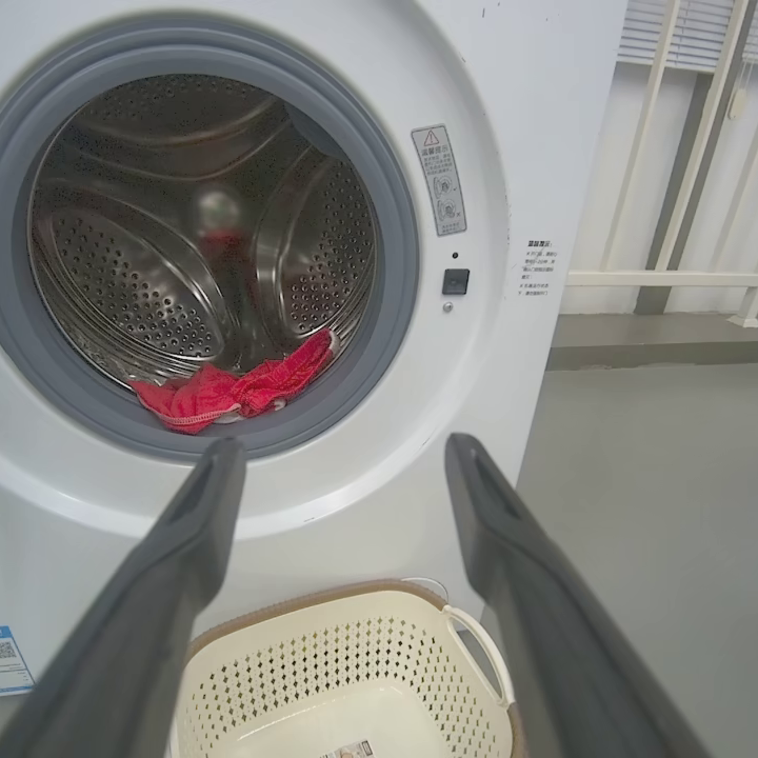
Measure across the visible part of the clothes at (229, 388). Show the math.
True span ~ 17.7 cm
Endpoints: (150, 410), (326, 363)
Span in pixels = sqrt((326 - 150)**2 + (410 - 363)**2) = 182 px
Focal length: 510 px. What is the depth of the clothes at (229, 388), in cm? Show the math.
Distance = focal length * true span / span in pixels = 510 * 17.7 / 182 = 49.6 cm
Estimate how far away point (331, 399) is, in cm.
47.4
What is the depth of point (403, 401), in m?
0.490
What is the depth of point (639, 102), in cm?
137.0
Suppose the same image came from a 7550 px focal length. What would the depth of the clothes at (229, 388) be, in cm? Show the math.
Distance = focal length * true span / span in pixels = 7550 * 17.7 / 182 = 734.3 cm
